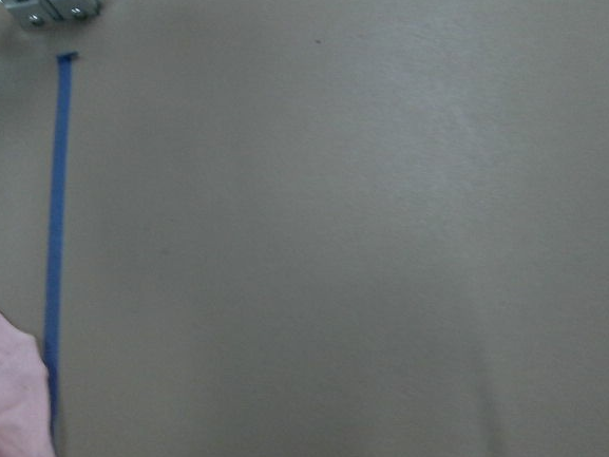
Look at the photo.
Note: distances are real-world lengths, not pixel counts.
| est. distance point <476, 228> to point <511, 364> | 79mm. |
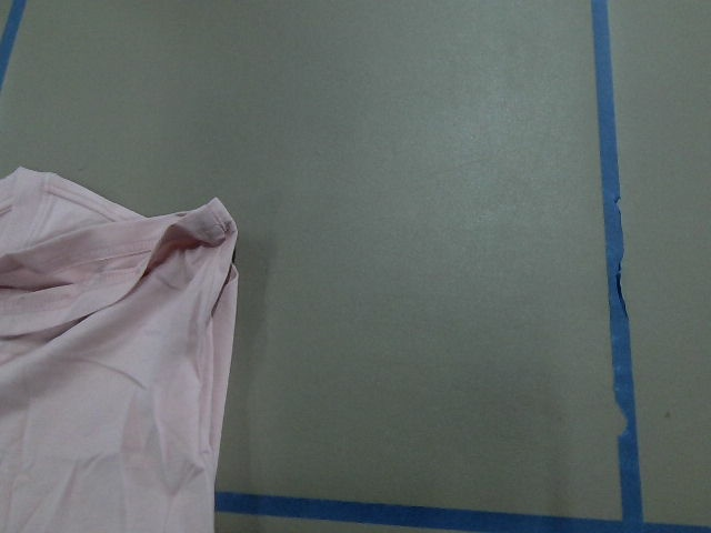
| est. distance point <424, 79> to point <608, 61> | 115mm. |
